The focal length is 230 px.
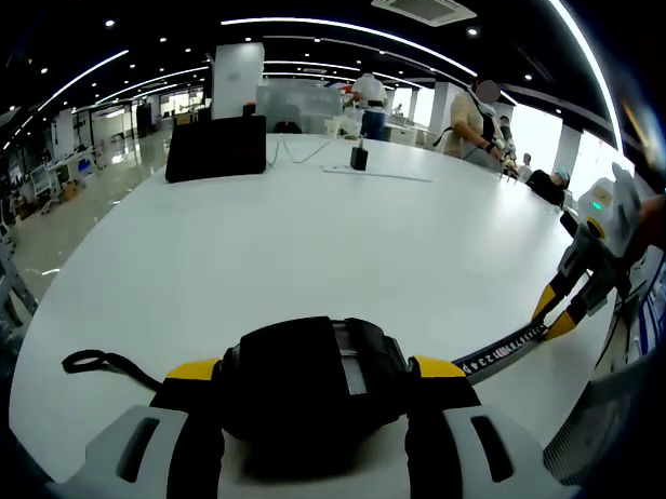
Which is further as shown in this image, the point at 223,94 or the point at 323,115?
the point at 223,94

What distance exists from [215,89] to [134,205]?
5.343 metres

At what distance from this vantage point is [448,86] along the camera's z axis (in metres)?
4.318

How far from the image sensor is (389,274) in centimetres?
24.2

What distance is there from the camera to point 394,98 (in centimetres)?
529.6

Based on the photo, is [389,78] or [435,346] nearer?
[435,346]

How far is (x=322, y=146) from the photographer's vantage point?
0.771 m

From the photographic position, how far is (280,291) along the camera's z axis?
20.6cm

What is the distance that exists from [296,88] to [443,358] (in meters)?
1.298

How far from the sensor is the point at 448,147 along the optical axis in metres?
1.408

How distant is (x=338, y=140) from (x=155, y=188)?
761 millimetres

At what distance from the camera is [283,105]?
1.019 meters

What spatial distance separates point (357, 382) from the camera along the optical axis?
0.064 metres

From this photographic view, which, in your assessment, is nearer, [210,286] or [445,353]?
[445,353]

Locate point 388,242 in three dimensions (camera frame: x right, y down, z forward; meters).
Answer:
(0.073, -0.009, 0.296)

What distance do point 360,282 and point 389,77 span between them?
7.034 m

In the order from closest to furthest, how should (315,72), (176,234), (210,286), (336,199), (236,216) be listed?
(210,286), (176,234), (236,216), (336,199), (315,72)

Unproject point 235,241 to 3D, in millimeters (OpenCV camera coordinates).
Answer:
(-117, -10, 258)

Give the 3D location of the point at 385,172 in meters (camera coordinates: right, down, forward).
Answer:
(0.141, -0.207, 0.580)

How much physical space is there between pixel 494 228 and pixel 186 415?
0.541m

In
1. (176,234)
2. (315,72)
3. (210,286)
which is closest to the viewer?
(210,286)

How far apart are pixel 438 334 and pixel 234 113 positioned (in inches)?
219.23

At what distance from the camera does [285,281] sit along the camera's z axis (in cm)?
21.7
